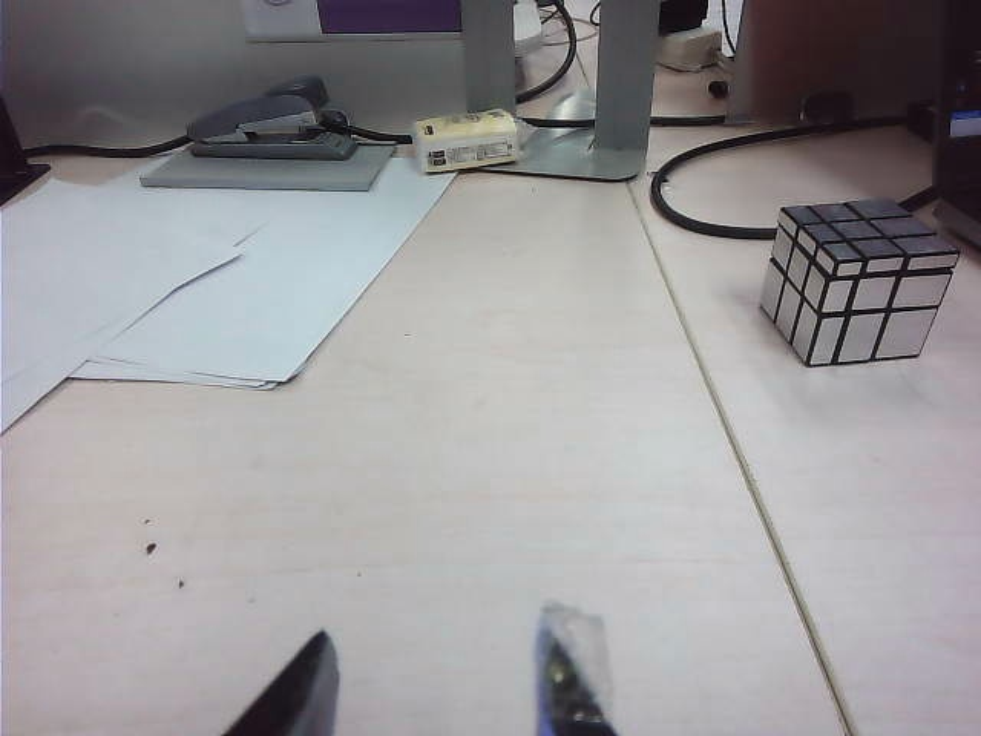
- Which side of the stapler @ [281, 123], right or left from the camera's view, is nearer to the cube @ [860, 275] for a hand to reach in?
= right
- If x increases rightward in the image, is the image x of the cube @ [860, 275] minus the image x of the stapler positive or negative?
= positive
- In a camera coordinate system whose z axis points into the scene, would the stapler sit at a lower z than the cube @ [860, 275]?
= no
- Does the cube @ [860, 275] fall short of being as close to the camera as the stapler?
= no
